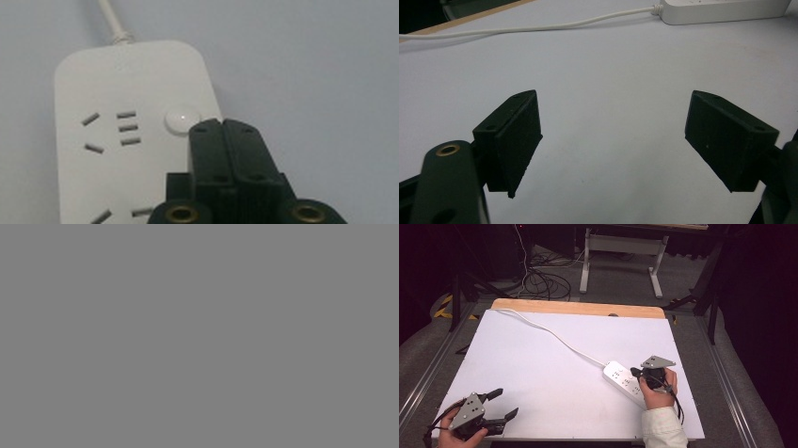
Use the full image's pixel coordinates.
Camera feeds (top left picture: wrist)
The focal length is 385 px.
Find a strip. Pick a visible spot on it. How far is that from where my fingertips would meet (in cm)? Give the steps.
Where the fingertips would meet: pixel (208, 149), depth: about 11.2 cm
Strip: pixel (108, 171), depth: about 14.0 cm
Ahead = object depth - fingertip depth = 14.0 - 11.2 = 2.8 cm
Right of the fingertips: about -3.4 cm
Down from the fingertips: about 1.0 cm
Total distance = sqrt(ahead^2 + right^2 + down^2) = sqrt(2.8^2 + (-3.4)^2 + 1.0^2) = 4.5 cm
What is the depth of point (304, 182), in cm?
18.0
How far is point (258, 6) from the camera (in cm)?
24.1
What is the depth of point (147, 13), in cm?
23.0
